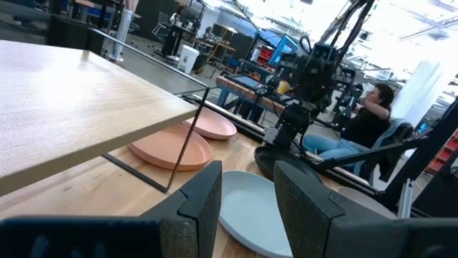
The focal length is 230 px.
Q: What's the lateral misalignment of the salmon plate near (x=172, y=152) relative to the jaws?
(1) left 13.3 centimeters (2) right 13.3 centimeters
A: (1) left 13.3 centimeters
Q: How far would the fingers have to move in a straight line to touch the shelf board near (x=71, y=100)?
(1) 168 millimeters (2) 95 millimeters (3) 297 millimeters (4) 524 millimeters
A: (1) 168 millimeters
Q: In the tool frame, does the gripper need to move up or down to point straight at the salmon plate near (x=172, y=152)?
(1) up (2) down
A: (2) down
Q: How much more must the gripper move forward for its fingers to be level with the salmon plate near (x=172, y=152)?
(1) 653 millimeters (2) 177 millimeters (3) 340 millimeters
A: (3) 340 millimeters
